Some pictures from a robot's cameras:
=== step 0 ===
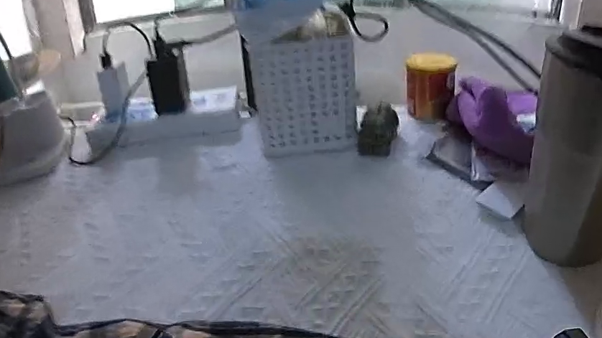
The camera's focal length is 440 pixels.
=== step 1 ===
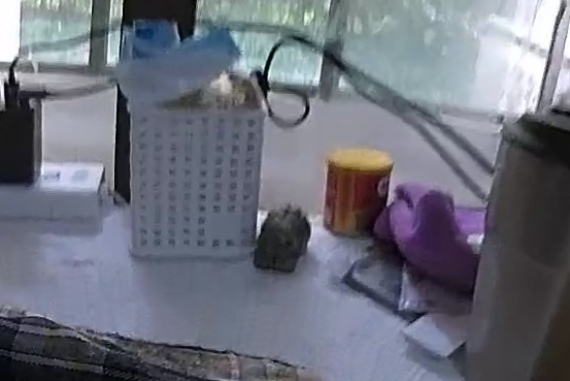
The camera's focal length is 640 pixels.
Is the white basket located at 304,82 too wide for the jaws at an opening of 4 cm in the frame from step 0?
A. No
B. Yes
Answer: B
